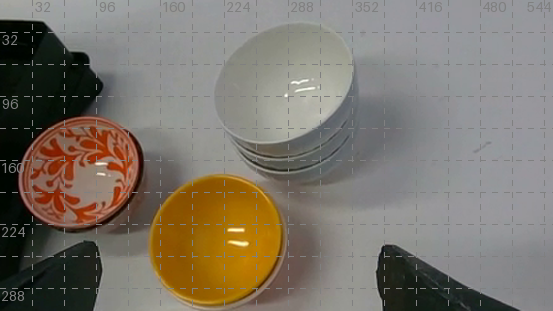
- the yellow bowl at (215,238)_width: 111 millimeters.
